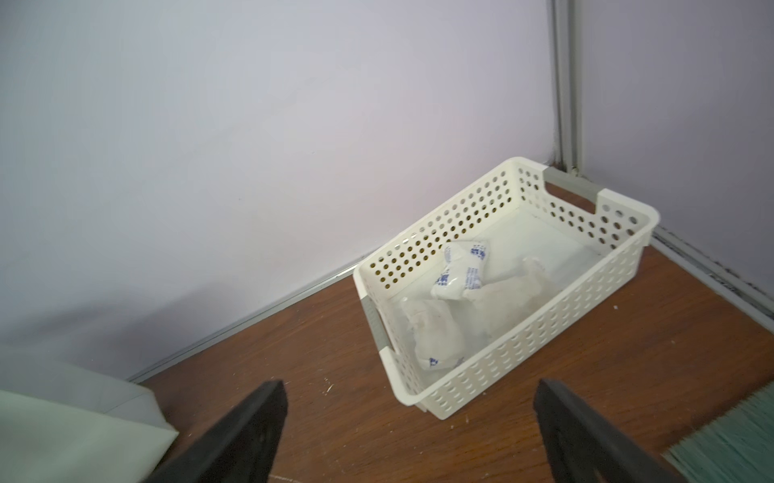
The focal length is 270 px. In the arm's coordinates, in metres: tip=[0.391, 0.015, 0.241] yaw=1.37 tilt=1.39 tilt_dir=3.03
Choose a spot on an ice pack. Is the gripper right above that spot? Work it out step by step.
Ice pack: pixel (459, 271)
Where the gripper would land: below the image
Gap right in the image ≈ 0.004 m
Gap up in the image ≈ 0.224 m
Image right, in the arm's axes = (cos(yaw), sin(yaw)) = (cos(1.37), sin(1.37)) = (0.199, 0.980)
Image up, in the arm's axes = (-sin(yaw), cos(yaw)) = (-0.980, 0.199)
Move = gap right × image right + gap up × image up = 0.004 × (0.199, 0.980) + 0.224 × (-0.980, 0.199) = (-0.219, 0.048) m
Target = tip + move = (0.391, 0.015) + (-0.219, 0.048) = (0.172, 0.063) m
Length of the move = √((-0.219)² + 0.048²) = 0.224 m
Lined up (within 0.02 m)? 0.224 ≥ 0.02, so no
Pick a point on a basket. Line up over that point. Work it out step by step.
Basket: pixel (516, 346)
Where the gripper would land: below the image
Gap right in the image ≈ 0.041 m
Gap up in the image ≈ 0.105 m
Image right, in the arm's axes = (cos(yaw), sin(yaw)) = (cos(1.37), sin(1.37)) = (0.199, 0.980)
Image up, in the arm's axes = (-sin(yaw), cos(yaw)) = (-0.980, 0.199)
Move = gap right × image right + gap up × image up = 0.041 × (0.199, 0.980) + 0.105 × (-0.980, 0.199) = (-0.095, 0.061) m
Target = tip + move = (0.391, 0.015) + (-0.095, 0.061) = (0.296, 0.076) m
Length of the move = √((-0.095)² + 0.061²) = 0.113 m
Lined up before the move (within 0.02 m)? 0.113 ≥ 0.02, so no
